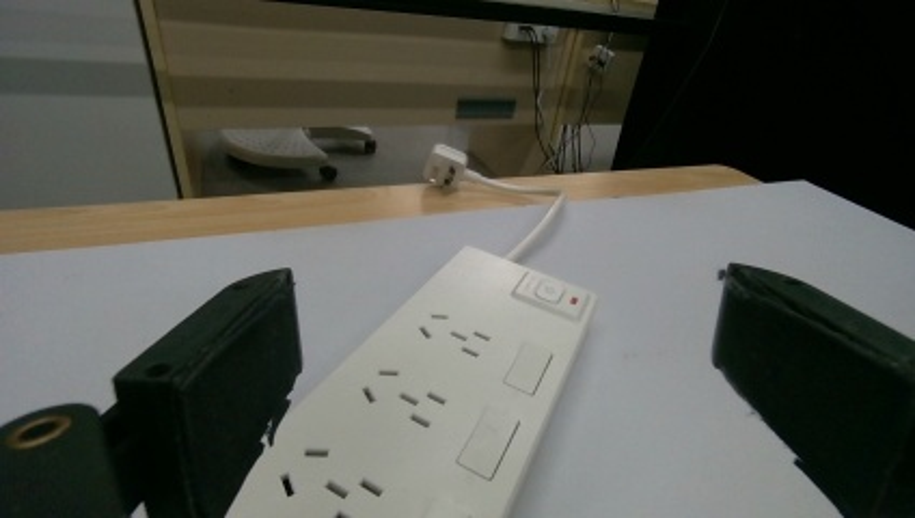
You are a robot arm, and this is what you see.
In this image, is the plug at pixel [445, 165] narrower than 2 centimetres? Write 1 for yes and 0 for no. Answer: 0
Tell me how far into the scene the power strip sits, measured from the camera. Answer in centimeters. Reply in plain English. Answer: The camera is 17.1 centimetres from the power strip.
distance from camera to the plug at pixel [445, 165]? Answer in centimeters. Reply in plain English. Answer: Roughly 43.6 centimetres from the viewpoint.
